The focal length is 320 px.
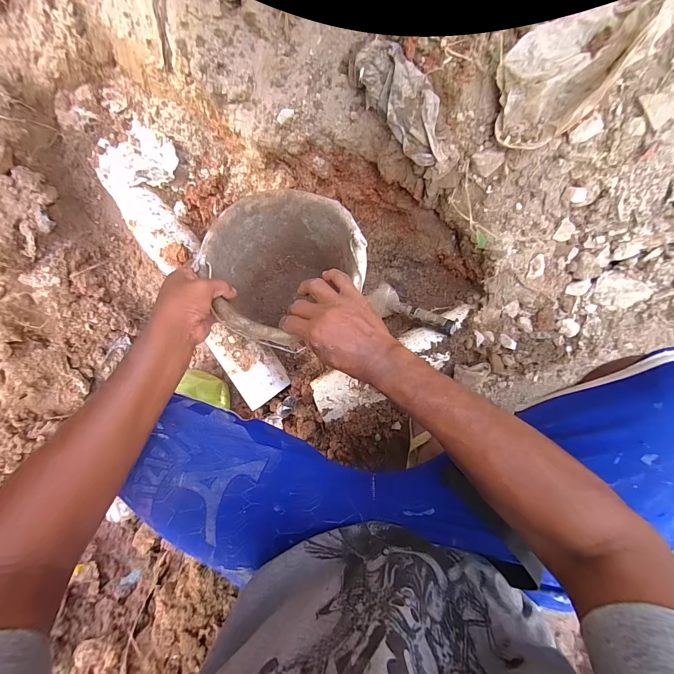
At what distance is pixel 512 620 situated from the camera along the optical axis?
332 millimetres

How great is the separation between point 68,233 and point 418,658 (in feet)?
2.83

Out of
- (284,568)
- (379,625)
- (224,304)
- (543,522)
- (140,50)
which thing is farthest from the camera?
(140,50)

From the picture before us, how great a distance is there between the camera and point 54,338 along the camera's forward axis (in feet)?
2.18

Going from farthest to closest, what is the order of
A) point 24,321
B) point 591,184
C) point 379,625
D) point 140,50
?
point 24,321
point 140,50
point 591,184
point 379,625

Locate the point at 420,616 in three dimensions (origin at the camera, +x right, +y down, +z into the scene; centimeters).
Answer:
(6.3, 21.0, 23.8)

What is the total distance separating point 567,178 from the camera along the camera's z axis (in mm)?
472

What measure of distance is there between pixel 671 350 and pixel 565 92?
1.088 ft

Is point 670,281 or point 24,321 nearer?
point 670,281

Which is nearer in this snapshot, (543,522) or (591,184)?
(543,522)

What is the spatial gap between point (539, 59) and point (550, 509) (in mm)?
484

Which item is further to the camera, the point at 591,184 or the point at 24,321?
the point at 24,321

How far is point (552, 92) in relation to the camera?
39.6 centimetres

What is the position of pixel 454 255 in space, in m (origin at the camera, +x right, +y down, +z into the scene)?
(0.236, -0.164, 0.636)

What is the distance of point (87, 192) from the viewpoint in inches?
27.19

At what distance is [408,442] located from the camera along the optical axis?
0.66 m

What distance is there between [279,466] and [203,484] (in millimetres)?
93

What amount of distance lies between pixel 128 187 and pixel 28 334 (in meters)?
0.36

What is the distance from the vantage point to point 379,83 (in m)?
0.43

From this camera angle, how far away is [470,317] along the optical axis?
60.5cm

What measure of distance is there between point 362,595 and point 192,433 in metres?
0.26

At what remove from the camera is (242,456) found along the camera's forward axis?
41.1cm

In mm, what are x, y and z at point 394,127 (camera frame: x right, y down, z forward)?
(81, -297, 449)
